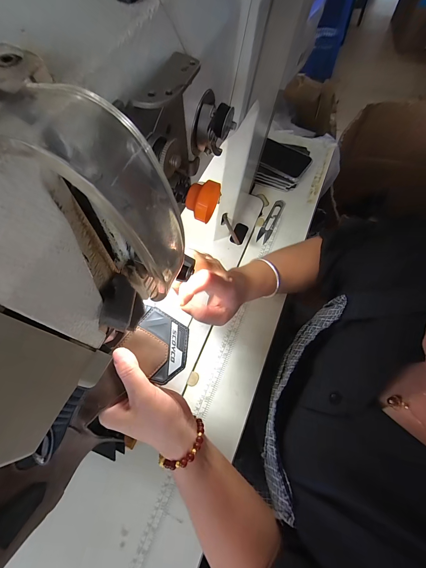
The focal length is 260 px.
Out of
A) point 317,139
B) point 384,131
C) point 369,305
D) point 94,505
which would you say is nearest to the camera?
point 369,305

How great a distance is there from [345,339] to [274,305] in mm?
202

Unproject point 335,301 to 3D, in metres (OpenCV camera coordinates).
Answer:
(0.158, 0.022, 0.336)

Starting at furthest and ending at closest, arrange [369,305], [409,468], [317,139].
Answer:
1. [317,139]
2. [369,305]
3. [409,468]

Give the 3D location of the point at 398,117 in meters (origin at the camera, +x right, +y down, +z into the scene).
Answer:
(0.673, -0.606, 0.948)

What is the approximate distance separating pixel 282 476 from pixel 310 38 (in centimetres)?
55.0

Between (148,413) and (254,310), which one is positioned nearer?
(148,413)

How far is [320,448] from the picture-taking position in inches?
9.73

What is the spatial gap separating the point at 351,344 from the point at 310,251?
0.17 metres

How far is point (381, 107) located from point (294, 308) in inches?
34.50

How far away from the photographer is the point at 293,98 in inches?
43.49

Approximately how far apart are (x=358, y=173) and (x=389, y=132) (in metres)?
0.19

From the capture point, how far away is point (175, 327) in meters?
0.29

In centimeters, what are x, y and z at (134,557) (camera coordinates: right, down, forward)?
(-10.5, 36.6, 34.9)

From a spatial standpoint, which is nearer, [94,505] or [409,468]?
[409,468]

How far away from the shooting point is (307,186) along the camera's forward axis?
619mm

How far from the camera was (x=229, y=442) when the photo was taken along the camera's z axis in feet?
1.29

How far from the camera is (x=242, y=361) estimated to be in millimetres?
462

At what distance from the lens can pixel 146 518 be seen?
0.37 m

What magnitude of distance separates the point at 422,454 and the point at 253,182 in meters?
0.57

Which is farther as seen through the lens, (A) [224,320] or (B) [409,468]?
(A) [224,320]

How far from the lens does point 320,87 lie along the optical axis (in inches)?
42.12

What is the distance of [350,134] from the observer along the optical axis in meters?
1.02
